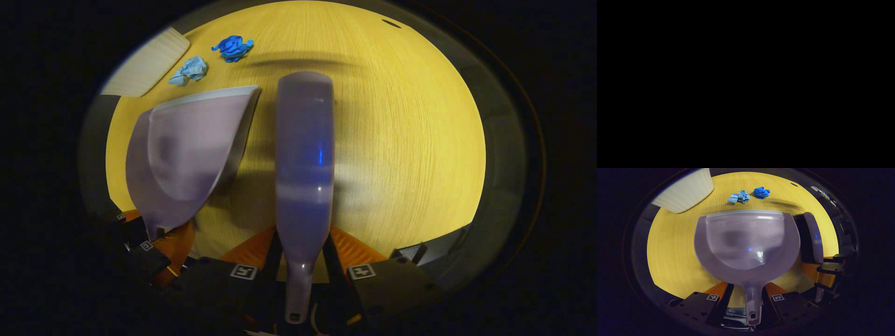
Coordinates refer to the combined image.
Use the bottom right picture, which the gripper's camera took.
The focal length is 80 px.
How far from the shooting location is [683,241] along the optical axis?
147 millimetres

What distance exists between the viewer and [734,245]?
0.151m

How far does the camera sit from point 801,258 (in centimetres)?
16.0

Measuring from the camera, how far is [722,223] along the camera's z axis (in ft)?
0.487

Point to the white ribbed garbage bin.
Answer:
(685, 190)

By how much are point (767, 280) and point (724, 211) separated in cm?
19.4

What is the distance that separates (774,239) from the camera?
151 mm

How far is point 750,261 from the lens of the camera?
14.8cm

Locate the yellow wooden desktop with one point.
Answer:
[672,256]

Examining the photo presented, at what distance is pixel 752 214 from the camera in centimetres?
14.6

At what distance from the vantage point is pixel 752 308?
8.0cm

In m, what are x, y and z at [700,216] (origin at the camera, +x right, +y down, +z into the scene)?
(-0.123, -0.109, 0.153)

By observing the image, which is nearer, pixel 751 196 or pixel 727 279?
pixel 727 279

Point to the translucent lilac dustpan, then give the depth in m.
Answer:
[746, 242], 0.151 m

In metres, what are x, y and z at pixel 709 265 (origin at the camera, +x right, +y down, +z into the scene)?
(-0.065, 0.027, 0.122)

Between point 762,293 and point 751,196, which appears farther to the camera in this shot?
point 751,196

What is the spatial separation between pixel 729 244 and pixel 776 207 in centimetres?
17.4

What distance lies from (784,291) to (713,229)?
7.39 inches

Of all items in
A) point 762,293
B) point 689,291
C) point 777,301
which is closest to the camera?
point 777,301

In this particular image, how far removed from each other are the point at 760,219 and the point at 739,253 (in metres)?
0.095
